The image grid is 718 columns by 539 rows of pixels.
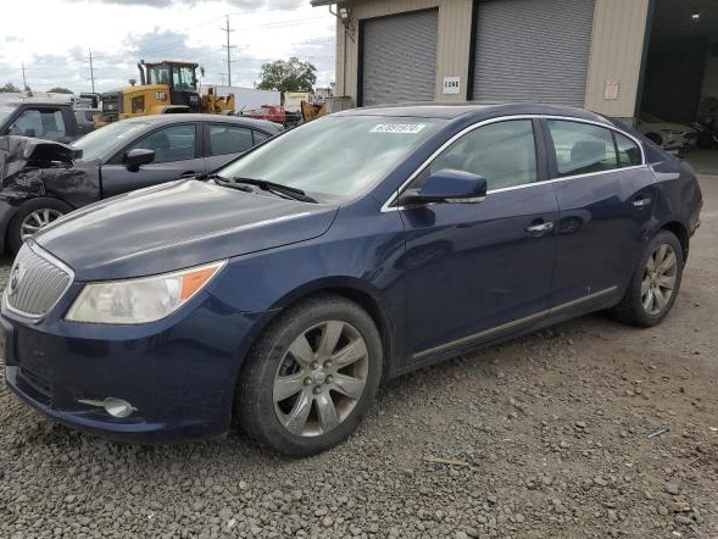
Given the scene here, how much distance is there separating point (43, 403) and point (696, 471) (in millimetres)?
2821

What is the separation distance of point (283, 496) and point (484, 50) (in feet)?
53.1

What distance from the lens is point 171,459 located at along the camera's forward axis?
2861 millimetres

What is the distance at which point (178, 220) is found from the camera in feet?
9.48

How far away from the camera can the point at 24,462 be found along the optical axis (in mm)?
2790

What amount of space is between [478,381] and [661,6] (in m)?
20.2

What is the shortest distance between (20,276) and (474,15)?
1620cm

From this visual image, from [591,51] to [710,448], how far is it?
1317 centimetres

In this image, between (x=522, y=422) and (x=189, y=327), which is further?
(x=522, y=422)

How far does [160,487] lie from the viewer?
8.78ft

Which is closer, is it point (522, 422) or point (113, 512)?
point (113, 512)

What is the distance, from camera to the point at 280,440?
2.76 m

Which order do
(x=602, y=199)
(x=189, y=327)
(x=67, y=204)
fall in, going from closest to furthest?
(x=189, y=327) → (x=602, y=199) → (x=67, y=204)

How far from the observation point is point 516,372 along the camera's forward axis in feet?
12.7

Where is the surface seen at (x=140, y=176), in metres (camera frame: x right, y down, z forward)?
(-2.25, -0.96, 6.65)

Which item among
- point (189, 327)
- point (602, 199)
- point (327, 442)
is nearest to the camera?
point (189, 327)

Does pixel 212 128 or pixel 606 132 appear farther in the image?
pixel 212 128

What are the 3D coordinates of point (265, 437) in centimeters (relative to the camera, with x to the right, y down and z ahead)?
(-40, 71, 271)

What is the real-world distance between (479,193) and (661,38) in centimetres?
2860

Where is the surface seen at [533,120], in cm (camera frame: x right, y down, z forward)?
(103, -88, 384)

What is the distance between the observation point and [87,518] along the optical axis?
246 cm

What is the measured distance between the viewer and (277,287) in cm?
261

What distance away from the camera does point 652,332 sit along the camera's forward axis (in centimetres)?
461
